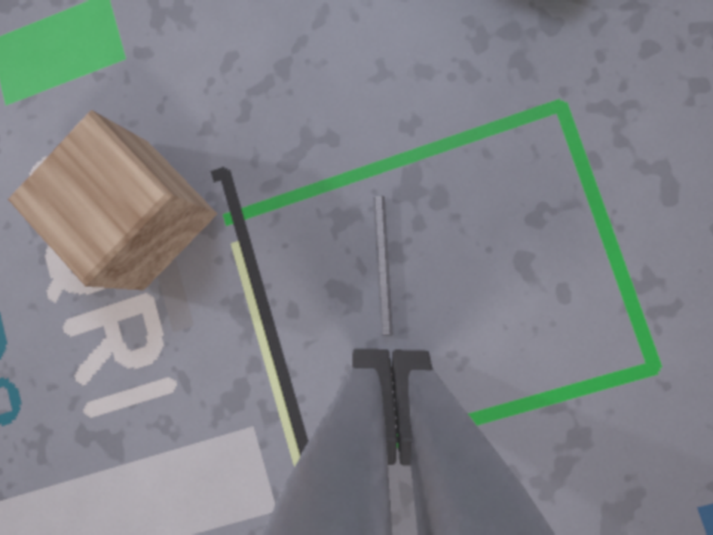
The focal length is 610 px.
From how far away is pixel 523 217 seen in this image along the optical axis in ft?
0.55

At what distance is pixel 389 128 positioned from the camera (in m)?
0.17

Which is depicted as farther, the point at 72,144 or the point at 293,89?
the point at 293,89

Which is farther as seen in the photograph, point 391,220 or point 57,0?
point 57,0

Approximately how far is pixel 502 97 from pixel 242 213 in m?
0.08

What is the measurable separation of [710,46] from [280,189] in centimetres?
12.5

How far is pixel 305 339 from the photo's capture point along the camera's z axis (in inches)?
6.88

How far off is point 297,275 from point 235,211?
0.03 m

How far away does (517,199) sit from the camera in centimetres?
16.8

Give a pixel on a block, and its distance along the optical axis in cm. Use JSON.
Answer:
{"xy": [110, 205], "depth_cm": 15.2}

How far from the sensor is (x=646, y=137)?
16.4 centimetres

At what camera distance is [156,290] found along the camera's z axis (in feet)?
0.60

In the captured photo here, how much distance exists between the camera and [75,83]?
19.1cm

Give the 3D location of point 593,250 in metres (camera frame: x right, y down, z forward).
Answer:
(0.064, -0.005, 0.164)

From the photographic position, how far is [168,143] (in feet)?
0.61

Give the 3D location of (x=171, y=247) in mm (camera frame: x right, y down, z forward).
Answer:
(-53, -6, 173)

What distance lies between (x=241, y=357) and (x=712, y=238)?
0.437 ft
